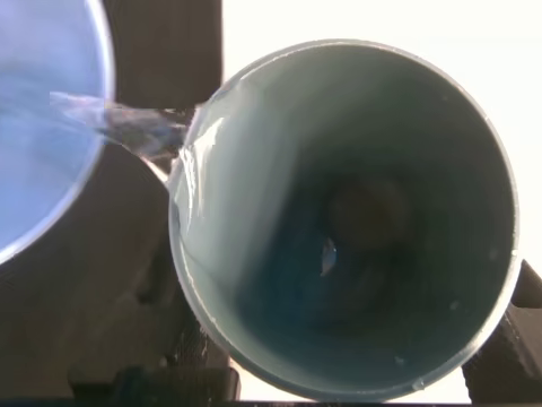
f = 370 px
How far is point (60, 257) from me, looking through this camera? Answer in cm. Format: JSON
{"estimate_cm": 19.8}

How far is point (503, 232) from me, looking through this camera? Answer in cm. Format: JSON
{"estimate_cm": 7.0}

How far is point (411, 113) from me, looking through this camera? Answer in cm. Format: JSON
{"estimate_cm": 8.6}

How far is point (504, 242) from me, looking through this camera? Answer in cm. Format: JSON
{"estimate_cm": 7.0}

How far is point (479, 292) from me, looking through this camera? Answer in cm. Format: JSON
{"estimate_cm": 7.4}

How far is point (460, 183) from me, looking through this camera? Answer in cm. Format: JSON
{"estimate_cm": 8.6}

